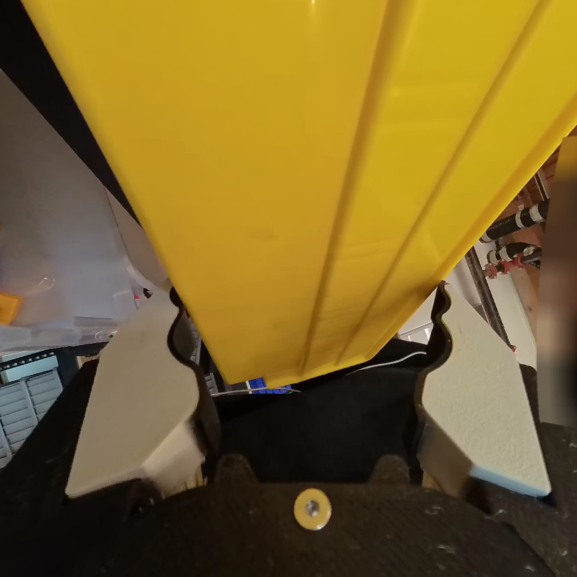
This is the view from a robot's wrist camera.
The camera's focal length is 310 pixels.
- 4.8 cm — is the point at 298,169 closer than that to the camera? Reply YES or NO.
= NO.
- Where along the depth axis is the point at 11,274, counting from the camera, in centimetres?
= 54.1
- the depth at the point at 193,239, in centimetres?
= 8.7
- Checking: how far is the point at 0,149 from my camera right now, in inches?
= 22.4
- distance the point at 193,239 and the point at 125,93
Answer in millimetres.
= 36
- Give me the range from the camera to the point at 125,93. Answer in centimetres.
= 5.8
